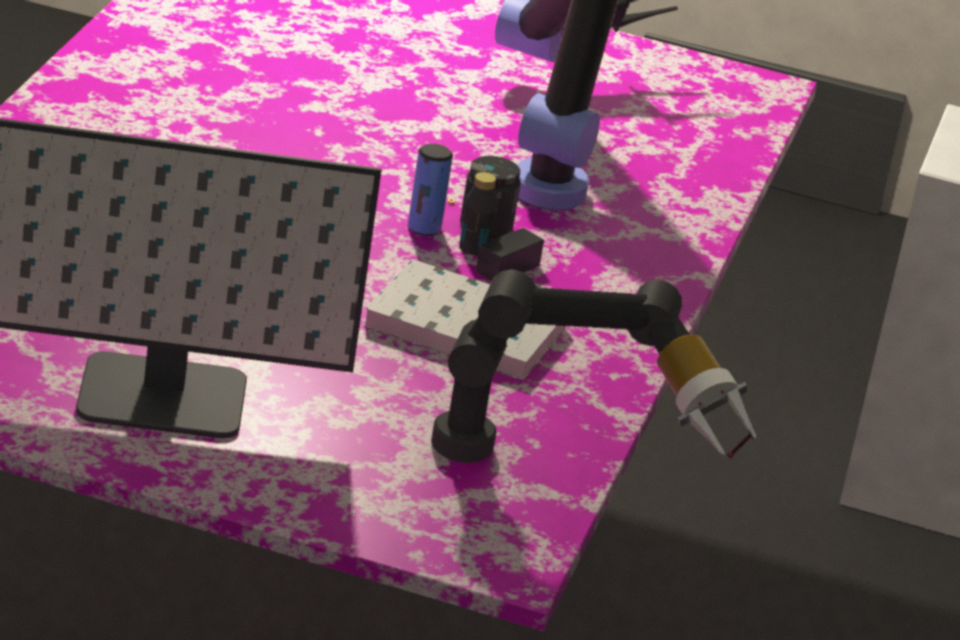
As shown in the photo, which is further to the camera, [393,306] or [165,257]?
[393,306]

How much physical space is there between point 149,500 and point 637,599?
174.7 centimetres

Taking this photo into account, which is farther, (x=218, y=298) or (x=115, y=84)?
(x=115, y=84)

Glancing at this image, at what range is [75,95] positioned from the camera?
16.166 feet

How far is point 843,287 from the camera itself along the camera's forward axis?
668.4 centimetres

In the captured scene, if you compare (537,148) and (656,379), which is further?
(537,148)

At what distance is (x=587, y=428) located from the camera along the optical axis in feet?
14.09

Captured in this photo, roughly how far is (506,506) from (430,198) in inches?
28.01

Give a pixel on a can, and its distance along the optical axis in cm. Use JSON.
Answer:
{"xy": [430, 189], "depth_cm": 465.3}

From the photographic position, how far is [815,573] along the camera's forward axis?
5737 millimetres

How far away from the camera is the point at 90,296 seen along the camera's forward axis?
13.544ft

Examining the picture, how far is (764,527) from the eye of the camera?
19.174 ft

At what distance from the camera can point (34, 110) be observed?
486.5 centimetres

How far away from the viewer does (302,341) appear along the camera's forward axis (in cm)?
415.9

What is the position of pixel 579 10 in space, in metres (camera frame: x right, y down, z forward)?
(0.152, -0.471, 4.739)

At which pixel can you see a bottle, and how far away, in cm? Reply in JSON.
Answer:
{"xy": [479, 214], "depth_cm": 463.0}

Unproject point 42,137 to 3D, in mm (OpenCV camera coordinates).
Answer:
(-563, -235, 4008)

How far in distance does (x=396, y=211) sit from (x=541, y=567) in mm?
920

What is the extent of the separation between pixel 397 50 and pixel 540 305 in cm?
123.8
